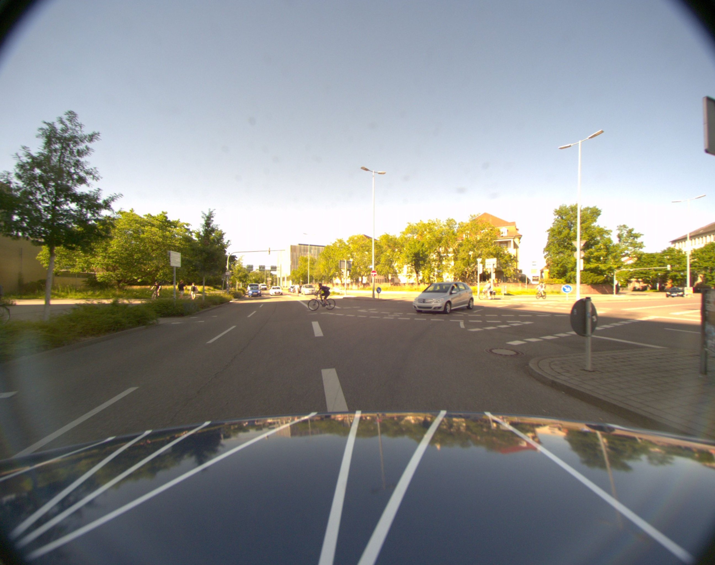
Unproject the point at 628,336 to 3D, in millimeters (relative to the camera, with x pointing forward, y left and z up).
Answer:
(7496, -8043, -1538)

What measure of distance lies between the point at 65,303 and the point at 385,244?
62601 mm

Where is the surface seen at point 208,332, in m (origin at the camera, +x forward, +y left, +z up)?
(9.22, 5.52, -1.73)

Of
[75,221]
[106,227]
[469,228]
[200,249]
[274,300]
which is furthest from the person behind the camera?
[469,228]

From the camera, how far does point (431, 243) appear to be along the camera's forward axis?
6172 centimetres

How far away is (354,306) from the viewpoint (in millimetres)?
18453

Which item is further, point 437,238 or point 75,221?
point 437,238

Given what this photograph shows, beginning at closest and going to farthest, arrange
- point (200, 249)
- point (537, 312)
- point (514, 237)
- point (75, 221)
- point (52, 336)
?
point (52, 336), point (75, 221), point (537, 312), point (200, 249), point (514, 237)

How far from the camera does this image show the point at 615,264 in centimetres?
5669

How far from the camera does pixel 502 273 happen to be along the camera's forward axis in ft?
230

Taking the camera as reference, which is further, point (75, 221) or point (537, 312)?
point (537, 312)

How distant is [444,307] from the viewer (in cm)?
1244

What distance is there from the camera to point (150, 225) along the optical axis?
78.3ft

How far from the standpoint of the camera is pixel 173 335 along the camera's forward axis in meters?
8.67

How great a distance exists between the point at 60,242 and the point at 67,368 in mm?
3200

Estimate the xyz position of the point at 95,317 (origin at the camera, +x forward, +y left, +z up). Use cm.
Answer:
(779, 817, -100)

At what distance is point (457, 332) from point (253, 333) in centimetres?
706

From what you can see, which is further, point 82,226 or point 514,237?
point 514,237

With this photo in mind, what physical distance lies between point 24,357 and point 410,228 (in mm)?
64507

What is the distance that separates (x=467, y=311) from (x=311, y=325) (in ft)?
29.2

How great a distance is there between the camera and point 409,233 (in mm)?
65259

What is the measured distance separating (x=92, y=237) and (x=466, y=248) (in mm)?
61914

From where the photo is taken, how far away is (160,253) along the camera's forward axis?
27627 millimetres
